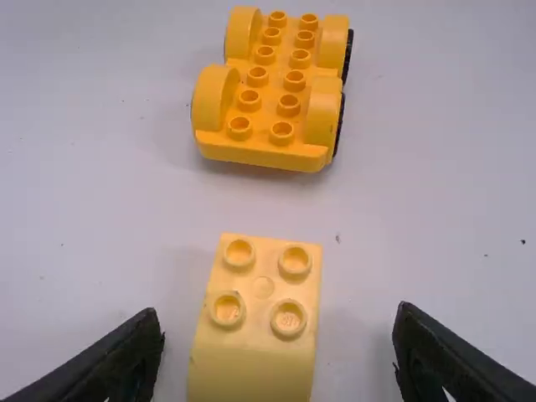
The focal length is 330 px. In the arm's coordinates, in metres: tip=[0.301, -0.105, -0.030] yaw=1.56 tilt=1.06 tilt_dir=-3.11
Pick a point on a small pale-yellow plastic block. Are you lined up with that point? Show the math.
Small pale-yellow plastic block: at (254, 335)
Where the gripper would land if lowered vertically: (276, 322)
Offset right in the picture ~ -0.005 m
Offset up in the picture ~ -0.007 m
Picture right, in the arm's axes = (cos(yaw), sin(yaw)) = (cos(1.56), sin(1.56)) = (0.011, 1.000)
Picture up, in the arm's axes = (-sin(yaw), cos(yaw)) = (-1.000, 0.011)
Move = offset right * picture right + offset up * picture up = -0.005 * (0.011, 1.000) + (-0.007) * (-1.000, 0.011) = (0.007, -0.005) m
Goal = tip + move = (0.301, -0.105) + (0.007, -0.005) = (0.308, -0.110) m
Distance to move = sqrt(0.007**2 + (-0.005)**2) = 0.009 m
Lined up (within 0.02 m)? 0.009 < 0.02, so yes
